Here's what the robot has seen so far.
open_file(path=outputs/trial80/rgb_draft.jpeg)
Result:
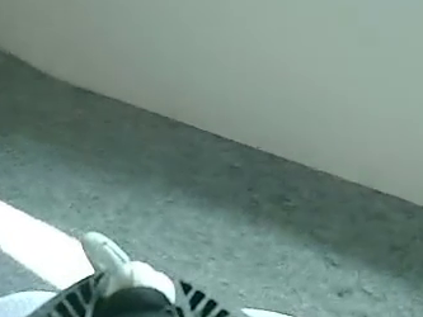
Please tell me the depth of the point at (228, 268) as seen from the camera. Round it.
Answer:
Approximately 48 cm
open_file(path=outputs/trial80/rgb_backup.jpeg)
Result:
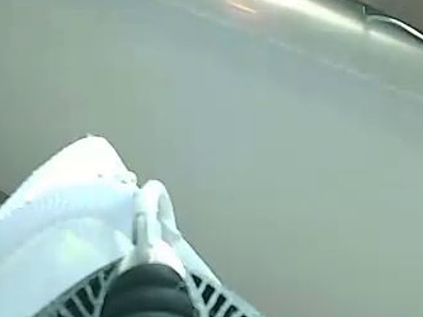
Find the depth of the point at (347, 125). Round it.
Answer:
Approximately 37 cm
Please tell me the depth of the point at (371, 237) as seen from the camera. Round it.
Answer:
Approximately 40 cm
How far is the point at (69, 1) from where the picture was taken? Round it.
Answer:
Approximately 41 cm
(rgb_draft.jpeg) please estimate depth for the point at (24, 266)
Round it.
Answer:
Approximately 48 cm
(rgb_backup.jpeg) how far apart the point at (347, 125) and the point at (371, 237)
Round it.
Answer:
Approximately 8 cm
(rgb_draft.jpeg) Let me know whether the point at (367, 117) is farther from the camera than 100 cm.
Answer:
No
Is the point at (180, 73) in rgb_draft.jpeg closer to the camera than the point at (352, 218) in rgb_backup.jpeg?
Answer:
No
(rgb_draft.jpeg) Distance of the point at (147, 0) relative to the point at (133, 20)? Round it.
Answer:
Approximately 4 cm
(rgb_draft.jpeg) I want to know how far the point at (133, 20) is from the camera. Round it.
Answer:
Approximately 73 cm
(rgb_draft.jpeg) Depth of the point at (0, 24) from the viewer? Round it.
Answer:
Approximately 89 cm
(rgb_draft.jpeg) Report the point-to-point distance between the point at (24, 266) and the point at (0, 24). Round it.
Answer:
Approximately 54 cm
